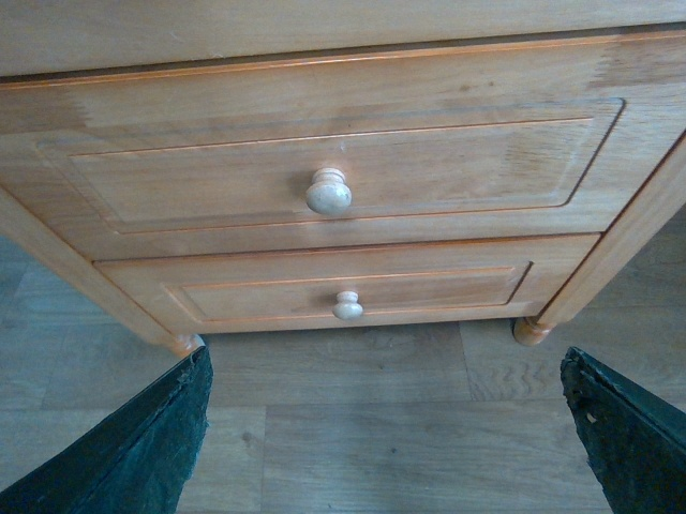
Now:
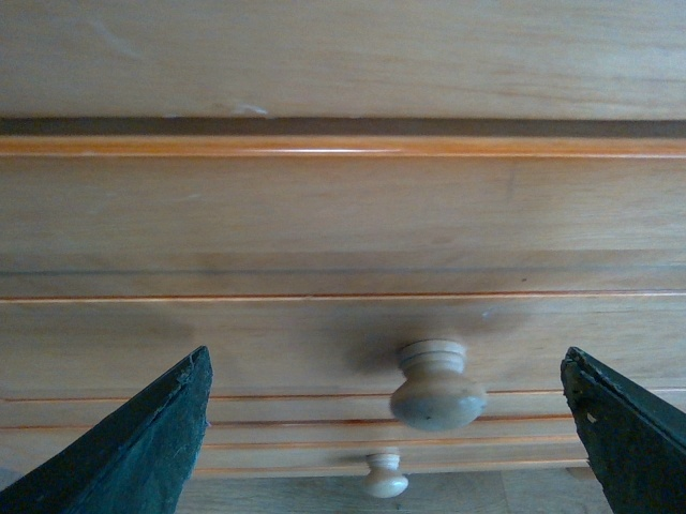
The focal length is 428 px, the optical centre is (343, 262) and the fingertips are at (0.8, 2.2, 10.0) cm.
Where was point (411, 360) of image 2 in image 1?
[315, 178]
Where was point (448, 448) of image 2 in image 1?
[386, 283]
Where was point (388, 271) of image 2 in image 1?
[287, 123]
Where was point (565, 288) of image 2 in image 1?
[371, 129]
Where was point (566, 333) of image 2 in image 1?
[390, 160]
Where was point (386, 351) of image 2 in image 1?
[305, 178]
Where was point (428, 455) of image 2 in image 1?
[378, 294]
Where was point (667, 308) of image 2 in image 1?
[428, 139]
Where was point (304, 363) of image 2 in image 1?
[269, 189]
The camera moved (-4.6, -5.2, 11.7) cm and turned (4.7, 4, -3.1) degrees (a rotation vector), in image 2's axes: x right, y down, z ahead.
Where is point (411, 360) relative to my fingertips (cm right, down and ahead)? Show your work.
Match in image 1: (315, 178)
Lens distortion: small
Without the rotation = (315, 178) rotated by (-4.7, -4, 3.1) degrees = (289, 211)
Shift in y = 211 - 360 = -149 px
Pixels from centre = 211 - 262 = -51 px
Depth = (focal length * move down - pixels from centre * move ahead) / shift = (428 * (-5.2) - (-51) * 11.7) / (-149) = (-2225.6 - (-596.7)) / (-149) = -1628.9 / (-149) = 10.9 cm
Right of the camera = (x - centre x) * depth / focal length = (411 - 343) * 10.9 / 428 = 1.7 cm
Down from the camera = (y - centre y) * depth / focal length = (360 - 262) * 10.9 / 428 = 2.5 cm
Offset = (right, down, depth) - fingertips = (1.7, 2.5, 10.9) - (0.8, 2.2, 10.0) = (0.9, 0.3, 0.9) cm
Would the fingertips close on that exact spot? maybe
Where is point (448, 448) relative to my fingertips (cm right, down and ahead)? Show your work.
Match in image 1: (386, 283)
Lens distortion: small
Without the rotation = (386, 283) rotated by (-4.7, -4, 3.1) degrees = (354, 320)
Shift in y = 320 - 448 = -128 px
Pixels from centre = 320 - 262 = 58 px
Depth = (focal length * move down - pixels from centre * move ahead) / shift = (428 * (-5.2) - 58 * 11.7) / (-128) = (-2225.6 - 678.6) / (-128) = -2904.2 / (-128) = 22.7 cm
Right of the camera = (x - centre x) * depth / focal length = (448 - 343) * 22.7 / 428 = 5.6 cm
Down from the camera = (y - centre y) * depth / focal length = (448 - 262) * 22.7 / 428 = 9.9 cm
Offset = (right, down, depth) - fingertips = (5.6, 9.9, 22.7) - (0.8, 2.2, 10.0) = (4.8, 7.7, 12.7) cm
Would the fingertips close on that exact spot? no
